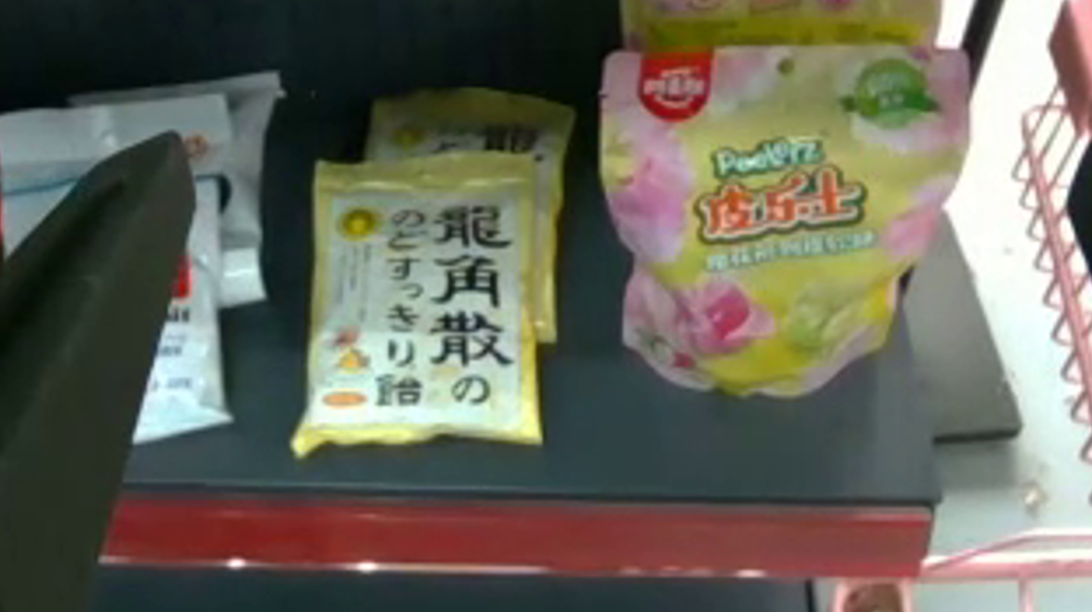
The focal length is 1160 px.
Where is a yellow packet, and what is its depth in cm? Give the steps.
Location: (421, 323)
Edge pixels: (312, 305), (526, 299)
Size in pixels = √((526 - 312)² + (305 - 299)²) = 214 px
Actual size ≈ 11.9 cm
Distance = focal length · actual size / size in pixels = 1160 · 11.9 / 214 = 64.5 cm
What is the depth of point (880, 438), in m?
0.61
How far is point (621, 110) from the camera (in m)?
0.53
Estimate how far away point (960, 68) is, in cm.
52.6
